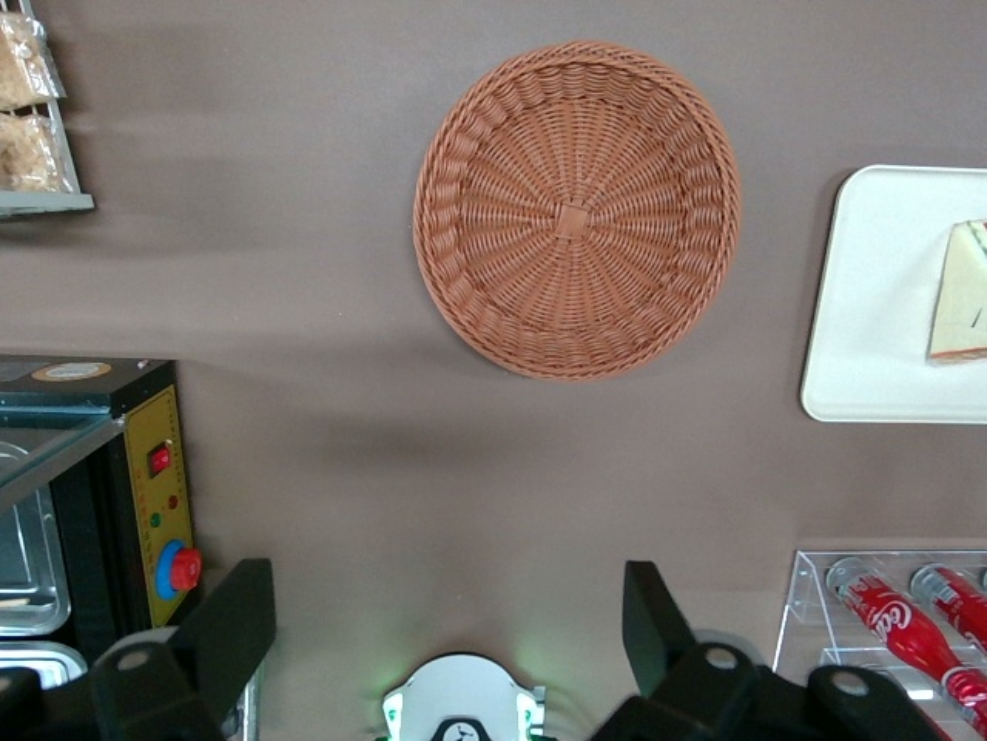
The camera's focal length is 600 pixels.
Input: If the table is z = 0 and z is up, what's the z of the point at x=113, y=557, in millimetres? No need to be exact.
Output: 133
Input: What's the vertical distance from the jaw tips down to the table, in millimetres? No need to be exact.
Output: 463
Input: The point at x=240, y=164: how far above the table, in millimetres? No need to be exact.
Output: 0
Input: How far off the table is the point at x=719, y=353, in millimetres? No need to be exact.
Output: 0
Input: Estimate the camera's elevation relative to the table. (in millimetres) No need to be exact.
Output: 605
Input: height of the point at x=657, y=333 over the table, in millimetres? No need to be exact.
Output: 46
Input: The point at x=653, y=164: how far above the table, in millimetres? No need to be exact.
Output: 15
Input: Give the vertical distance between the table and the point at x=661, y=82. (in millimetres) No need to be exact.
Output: 62
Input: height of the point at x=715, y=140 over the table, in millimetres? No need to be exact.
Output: 61
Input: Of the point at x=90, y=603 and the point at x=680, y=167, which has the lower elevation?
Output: point at x=680, y=167
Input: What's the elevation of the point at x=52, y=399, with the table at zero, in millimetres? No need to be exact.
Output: 124
